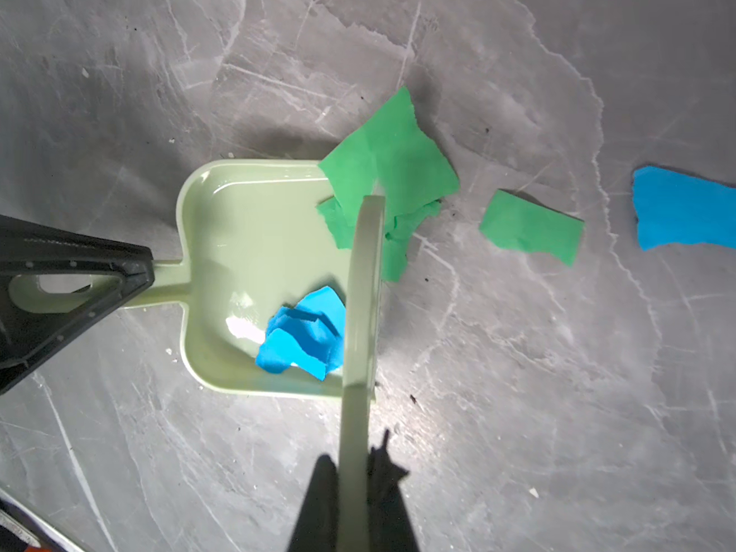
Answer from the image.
- Estimate the distance between the camera and the pale green dustpan located at (247, 236). In cm, please. Roughly is fine. Digits only.
= 23
- How long is the smaller green scrap located at (529, 221) in actual size in cm? Roughly is fine. Digits only.
= 5
- How far does the blue scrap located at (711, 216) lie from the point of view of this shot in cm? Roughly is fine. Digits only.
= 18
- Estimate depth: the smaller green scrap located at (529, 221). In cm, please. Roughly is fine. Digits only.
= 20
- From the pale green dustpan located at (247, 236), how far is the smaller green scrap located at (529, 221) in cm? Roughly is fine. Digits only.
= 16
